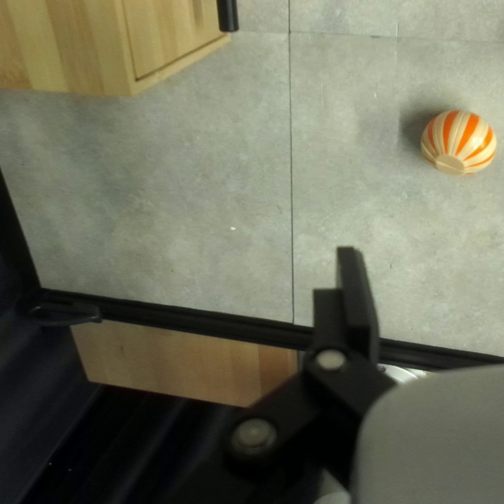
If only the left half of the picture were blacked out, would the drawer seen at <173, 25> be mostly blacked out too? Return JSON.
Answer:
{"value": "yes"}
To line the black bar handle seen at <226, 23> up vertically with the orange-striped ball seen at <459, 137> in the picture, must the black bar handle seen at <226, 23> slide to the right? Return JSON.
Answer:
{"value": "yes"}
